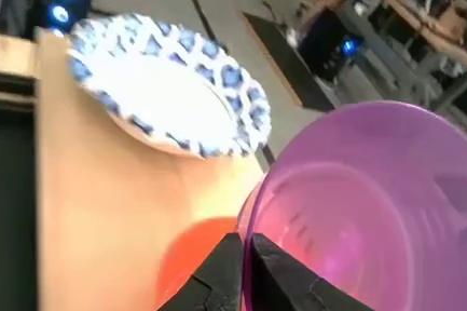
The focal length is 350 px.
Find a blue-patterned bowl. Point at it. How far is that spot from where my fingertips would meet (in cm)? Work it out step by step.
Where the fingertips would meet: pixel (252, 255), depth ≈ 10.9 cm
Blue-patterned bowl: pixel (163, 77), depth ≈ 32.9 cm
Forward = object depth - fingertip depth = 32.9 - 10.9 = 22.0 cm
Right of the fingertips ≈ -6.2 cm
Down from the fingertips ≈ -12.9 cm
Total distance = sqrt(forward^2 + right^2 + down^2) = sqrt(22.0^2 + (-6.2)^2 + (-12.9)^2) = 26.2 cm
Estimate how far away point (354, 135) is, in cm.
14.0
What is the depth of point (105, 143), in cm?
26.7
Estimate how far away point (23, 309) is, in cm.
31.0
